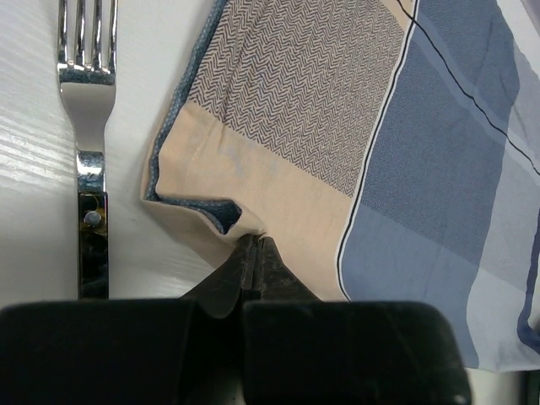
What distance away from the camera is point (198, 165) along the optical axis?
0.574 feet

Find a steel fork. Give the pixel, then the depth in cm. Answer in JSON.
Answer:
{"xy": [89, 126], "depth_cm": 14.9}

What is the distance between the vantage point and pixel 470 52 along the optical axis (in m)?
0.34

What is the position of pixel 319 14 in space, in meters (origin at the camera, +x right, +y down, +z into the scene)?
(0.031, -0.129, 0.220)

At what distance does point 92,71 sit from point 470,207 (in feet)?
1.18

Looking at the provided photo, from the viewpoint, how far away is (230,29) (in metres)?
0.18

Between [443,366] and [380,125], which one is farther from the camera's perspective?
[380,125]

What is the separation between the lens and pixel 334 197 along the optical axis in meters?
0.24

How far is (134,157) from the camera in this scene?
6.37 inches

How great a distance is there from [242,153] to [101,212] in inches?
3.17

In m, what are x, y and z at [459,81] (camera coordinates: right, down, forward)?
(0.187, -0.126, 0.326)

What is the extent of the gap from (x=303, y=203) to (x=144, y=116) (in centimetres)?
10.9

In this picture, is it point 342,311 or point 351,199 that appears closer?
point 342,311

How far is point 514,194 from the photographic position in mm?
412

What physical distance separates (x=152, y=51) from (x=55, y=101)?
0.05 metres

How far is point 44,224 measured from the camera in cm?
14.1

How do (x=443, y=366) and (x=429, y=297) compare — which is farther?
(x=429, y=297)

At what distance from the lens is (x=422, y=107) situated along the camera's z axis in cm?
29.1
